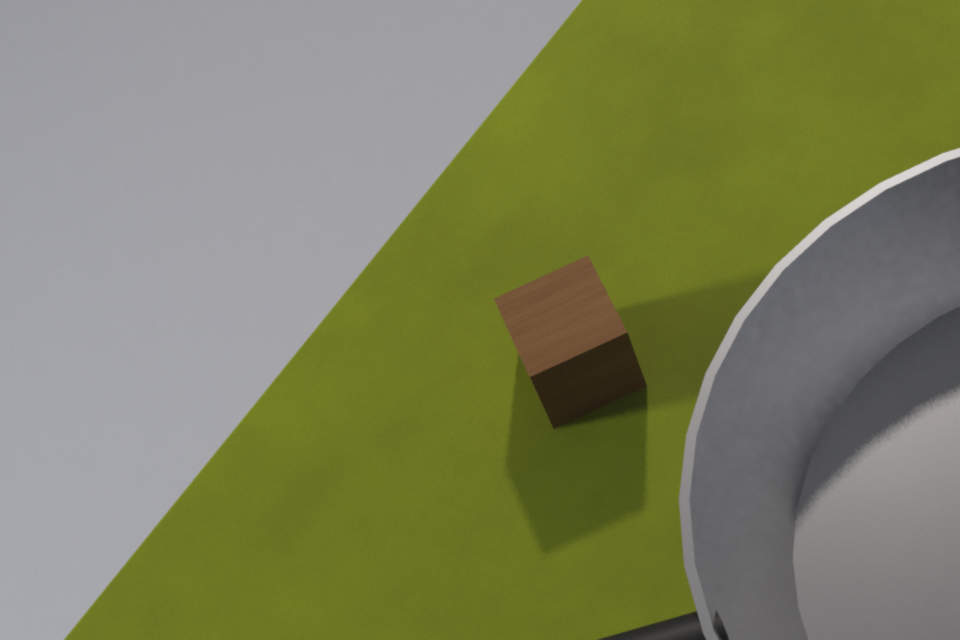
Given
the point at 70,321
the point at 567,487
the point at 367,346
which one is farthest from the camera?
the point at 70,321

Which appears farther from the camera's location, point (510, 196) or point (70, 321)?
point (70, 321)

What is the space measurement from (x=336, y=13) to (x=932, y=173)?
1231 mm

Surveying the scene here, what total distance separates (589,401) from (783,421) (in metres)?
0.07

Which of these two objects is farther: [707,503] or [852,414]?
[852,414]

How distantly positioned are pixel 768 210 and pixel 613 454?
10.2cm

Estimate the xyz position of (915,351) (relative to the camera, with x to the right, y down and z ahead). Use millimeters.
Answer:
(135, 10, 619)

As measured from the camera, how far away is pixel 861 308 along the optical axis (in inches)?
24.17

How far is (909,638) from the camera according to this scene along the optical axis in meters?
0.57

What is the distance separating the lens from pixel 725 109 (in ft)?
2.28

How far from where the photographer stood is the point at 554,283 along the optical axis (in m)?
0.63

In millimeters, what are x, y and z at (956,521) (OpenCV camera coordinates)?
(140, 59, 586)

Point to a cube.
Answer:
(571, 341)

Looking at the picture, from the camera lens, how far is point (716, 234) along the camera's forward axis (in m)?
0.67

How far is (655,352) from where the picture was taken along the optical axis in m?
0.65

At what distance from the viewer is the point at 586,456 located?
634 millimetres

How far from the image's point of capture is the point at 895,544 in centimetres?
58.7

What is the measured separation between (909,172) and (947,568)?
0.12 m
